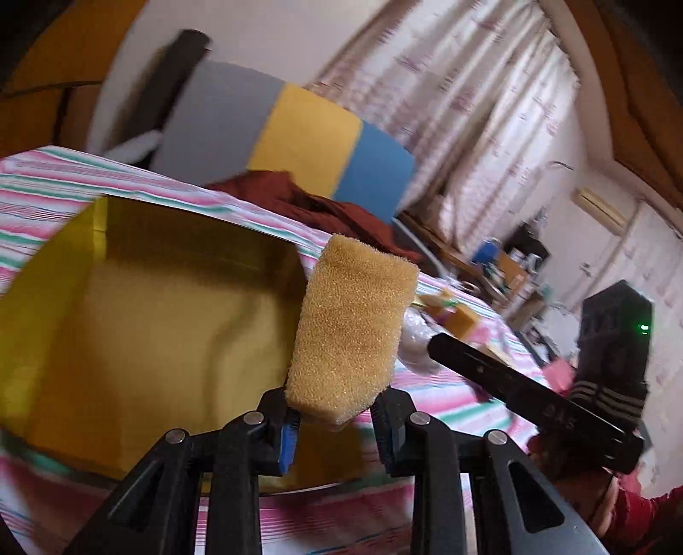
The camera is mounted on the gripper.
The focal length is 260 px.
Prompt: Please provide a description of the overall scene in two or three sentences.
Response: A black two-fingered gripper holds a porous, tan-yellow sponge beside a large, open yellow container resting on a striped, multicoloured cloth. At the right, a person in a red sleeve is beside another black device bearing a small green light. The indoor background includes a panel of grey, yellow and blue sections, pale patterned curtains and assorted clutter.

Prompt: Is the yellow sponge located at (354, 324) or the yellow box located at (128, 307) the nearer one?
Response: The yellow sponge.

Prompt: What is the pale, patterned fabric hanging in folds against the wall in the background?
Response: It is a curtain.

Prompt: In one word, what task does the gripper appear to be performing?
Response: Placing

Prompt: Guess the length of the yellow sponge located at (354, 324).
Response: Approximately 6.1 cm.

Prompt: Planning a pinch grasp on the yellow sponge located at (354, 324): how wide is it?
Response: Approximately 3.5 cm.

